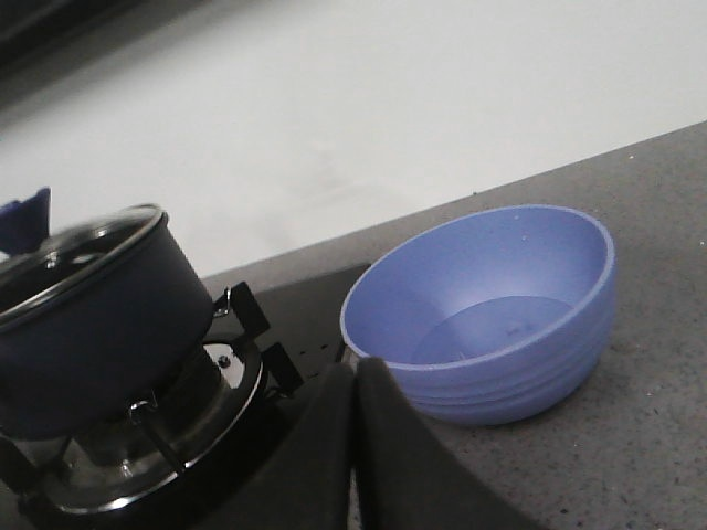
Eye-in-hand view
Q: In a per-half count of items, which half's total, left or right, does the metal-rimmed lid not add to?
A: right
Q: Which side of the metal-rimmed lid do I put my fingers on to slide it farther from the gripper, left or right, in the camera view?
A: right
